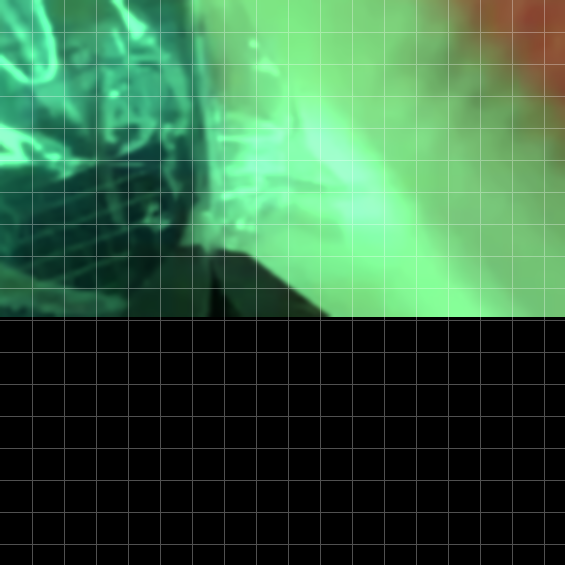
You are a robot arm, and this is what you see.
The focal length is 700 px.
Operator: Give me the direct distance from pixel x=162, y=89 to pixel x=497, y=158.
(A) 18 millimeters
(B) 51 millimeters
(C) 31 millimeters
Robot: B
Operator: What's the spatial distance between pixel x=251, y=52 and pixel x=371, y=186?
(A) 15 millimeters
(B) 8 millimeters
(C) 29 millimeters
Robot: C
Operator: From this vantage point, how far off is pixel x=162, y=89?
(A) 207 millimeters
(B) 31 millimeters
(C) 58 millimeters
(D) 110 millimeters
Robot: D
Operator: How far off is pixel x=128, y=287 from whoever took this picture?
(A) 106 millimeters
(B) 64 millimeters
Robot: A
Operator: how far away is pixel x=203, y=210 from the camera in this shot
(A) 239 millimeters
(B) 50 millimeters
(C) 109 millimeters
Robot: C
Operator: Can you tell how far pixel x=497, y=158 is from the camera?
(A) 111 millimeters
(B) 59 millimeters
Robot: A
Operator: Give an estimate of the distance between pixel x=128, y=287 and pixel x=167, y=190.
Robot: 16 millimeters
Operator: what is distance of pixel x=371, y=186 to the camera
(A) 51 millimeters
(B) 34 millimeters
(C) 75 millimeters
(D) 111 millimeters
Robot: D
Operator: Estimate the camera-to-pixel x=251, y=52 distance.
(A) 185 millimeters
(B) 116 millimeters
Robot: B
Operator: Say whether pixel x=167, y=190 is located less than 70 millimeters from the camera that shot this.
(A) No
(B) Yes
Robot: A
